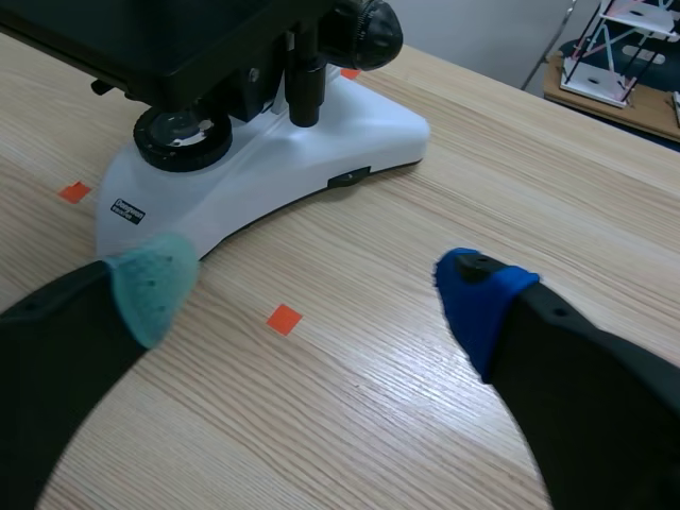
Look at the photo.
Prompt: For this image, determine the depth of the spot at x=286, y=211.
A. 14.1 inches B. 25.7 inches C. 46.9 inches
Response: A

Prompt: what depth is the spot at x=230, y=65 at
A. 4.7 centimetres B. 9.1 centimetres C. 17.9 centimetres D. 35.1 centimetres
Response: C

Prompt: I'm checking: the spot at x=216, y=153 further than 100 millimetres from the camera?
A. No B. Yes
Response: B

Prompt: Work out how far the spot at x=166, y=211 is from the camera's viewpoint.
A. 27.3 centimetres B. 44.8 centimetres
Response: A

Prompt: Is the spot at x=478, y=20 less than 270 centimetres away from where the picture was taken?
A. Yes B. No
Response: A

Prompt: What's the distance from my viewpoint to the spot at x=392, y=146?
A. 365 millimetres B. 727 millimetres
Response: A

